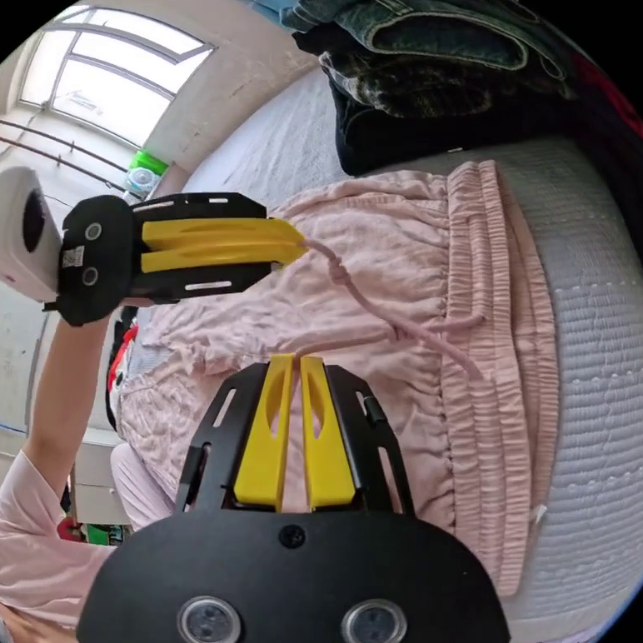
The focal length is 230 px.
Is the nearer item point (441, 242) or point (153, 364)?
point (441, 242)

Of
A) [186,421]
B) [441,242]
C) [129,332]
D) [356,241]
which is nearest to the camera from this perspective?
[441,242]

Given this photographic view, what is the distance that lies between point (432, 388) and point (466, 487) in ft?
0.23

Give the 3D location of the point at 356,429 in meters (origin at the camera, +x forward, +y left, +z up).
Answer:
(0.075, -0.012, -0.037)

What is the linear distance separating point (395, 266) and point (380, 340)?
0.07m

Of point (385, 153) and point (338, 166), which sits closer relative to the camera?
point (385, 153)

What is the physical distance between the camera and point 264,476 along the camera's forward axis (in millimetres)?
56

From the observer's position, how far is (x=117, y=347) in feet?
2.95

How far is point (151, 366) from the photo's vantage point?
0.58 metres

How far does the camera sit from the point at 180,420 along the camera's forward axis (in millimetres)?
367

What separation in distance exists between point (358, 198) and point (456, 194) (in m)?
0.11

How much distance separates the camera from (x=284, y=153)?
54.4 centimetres

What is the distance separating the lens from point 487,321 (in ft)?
0.45

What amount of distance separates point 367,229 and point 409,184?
0.07 meters

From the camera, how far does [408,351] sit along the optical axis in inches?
6.51

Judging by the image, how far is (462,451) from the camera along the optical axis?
0.383 feet

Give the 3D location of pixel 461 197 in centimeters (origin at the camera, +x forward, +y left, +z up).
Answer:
(17.2, -12.1, 10.9)

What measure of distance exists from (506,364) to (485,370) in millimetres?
15

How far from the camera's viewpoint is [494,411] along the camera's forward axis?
0.12 metres

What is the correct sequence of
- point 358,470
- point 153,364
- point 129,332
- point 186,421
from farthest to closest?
point 129,332 → point 153,364 → point 186,421 → point 358,470

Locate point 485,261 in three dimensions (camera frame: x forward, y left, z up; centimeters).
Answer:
(15.4, -12.5, 4.9)

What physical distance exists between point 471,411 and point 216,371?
1.015 feet
